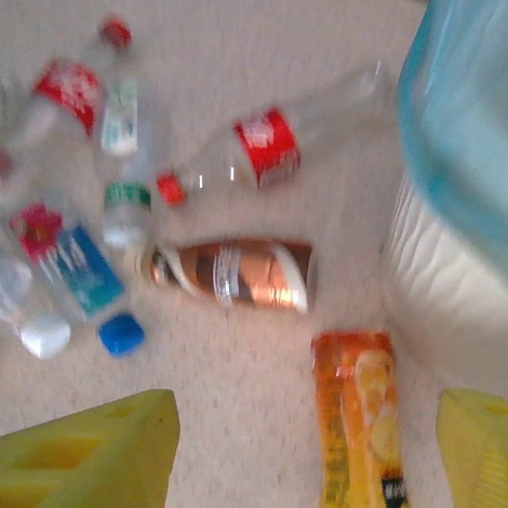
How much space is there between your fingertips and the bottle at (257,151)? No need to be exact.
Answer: 12 inches from the fingertips.
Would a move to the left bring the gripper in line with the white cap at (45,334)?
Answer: Yes.
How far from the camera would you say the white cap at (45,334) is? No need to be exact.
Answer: 13 inches, roughly.
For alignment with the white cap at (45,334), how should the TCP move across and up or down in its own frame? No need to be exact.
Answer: It's 8 inches to the left and 5 inches down.
